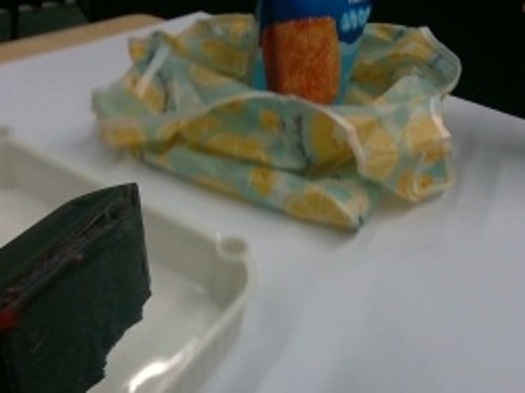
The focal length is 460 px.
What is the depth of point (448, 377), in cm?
22.8
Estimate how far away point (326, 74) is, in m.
0.36
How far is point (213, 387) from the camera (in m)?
0.20
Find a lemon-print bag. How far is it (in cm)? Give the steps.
Position in the image: (307, 158)
Endpoints: (92, 109), (446, 130)
Size in pixels = √((446 − 92)² + (130 − 109)²) = 355 px
Physical size ≈ 23.5 cm
Distance = focal length × physical size / size in pixels = 460 × 23.5 / 355 = 30.5 cm
